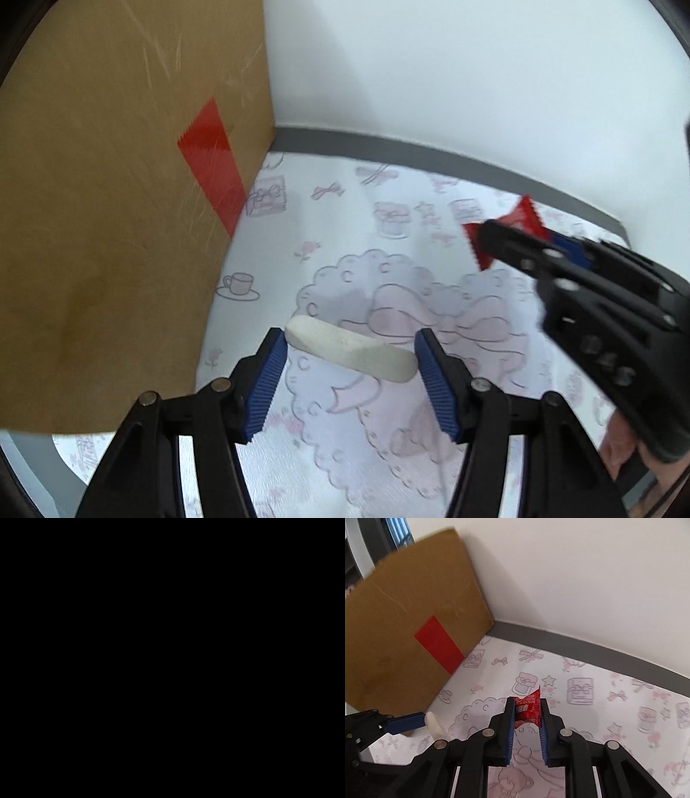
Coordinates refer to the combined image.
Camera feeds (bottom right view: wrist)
So how far is the cartoon-print desk seen at (637, 718) from point (551, 621) (cm)? Leave out the unit.
Answer:
21.1
So how far is the eraser seen at (437, 727) from the candy seen at (528, 709) (cm)? Leave out the unit.
Answer:
10.6
So how far is point (474, 729) from the white wall seen at (600, 579) (cm)? Leave out the unit.
Answer:
26.2
So how far is point (629, 694) from point (616, 692) (cm)? Leave out the unit.
Answer:
2.1
